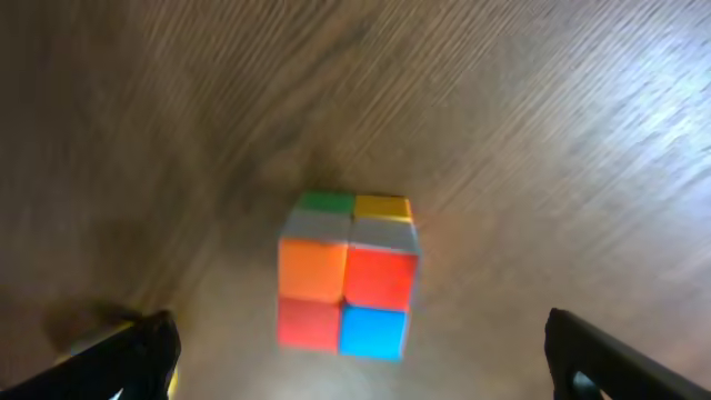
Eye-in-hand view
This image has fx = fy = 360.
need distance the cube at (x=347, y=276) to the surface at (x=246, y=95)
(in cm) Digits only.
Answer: 9.0
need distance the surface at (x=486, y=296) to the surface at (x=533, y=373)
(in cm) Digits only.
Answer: 6.1
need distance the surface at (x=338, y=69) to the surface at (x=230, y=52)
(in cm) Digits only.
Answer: 4.6
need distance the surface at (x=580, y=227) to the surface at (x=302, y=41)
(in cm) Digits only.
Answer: 14.9
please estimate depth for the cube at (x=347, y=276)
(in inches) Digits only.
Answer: 5.0
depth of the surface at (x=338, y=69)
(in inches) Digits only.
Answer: 5.9
